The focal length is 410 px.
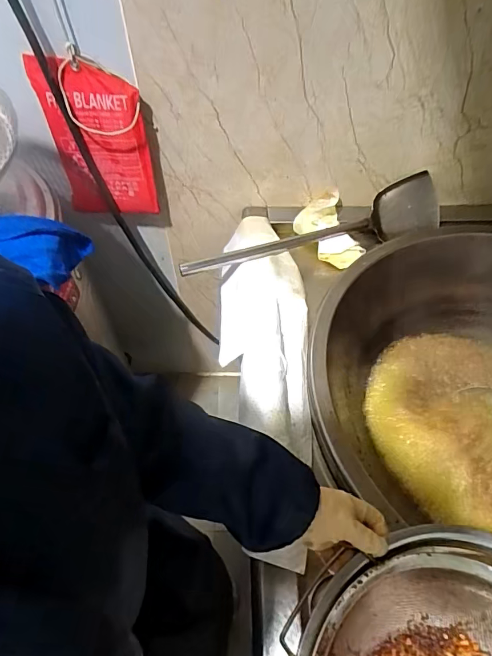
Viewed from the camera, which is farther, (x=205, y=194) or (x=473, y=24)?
(x=205, y=194)

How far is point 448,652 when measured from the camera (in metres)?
0.432

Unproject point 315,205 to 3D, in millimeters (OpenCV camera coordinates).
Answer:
(165, -289, 971)

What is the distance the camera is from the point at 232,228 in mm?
1069

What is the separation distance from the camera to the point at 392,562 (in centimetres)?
42.8

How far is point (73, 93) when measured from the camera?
0.820 meters

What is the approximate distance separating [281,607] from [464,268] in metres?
0.747

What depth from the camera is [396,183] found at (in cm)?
91.8

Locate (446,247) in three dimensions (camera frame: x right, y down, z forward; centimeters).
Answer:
(43.1, -17.2, 88.4)

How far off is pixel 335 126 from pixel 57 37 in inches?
22.27

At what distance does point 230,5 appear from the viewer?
0.708 metres

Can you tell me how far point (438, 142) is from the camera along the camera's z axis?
0.835m

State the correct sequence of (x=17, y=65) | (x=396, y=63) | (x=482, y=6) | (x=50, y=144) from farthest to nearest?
(x=50, y=144), (x=17, y=65), (x=396, y=63), (x=482, y=6)

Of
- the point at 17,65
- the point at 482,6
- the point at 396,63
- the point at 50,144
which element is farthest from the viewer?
the point at 50,144

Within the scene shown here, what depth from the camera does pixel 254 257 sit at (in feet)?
2.903

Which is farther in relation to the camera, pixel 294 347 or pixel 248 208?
pixel 248 208

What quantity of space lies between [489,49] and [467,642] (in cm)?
85.9

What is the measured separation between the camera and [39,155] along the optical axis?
963 mm

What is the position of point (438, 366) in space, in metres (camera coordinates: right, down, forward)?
(0.413, 0.083, 0.883)

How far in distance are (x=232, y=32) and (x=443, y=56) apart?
0.371 meters

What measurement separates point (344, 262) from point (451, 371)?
0.326 meters

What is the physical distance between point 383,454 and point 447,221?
55.9cm

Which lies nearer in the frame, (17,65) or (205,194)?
(17,65)
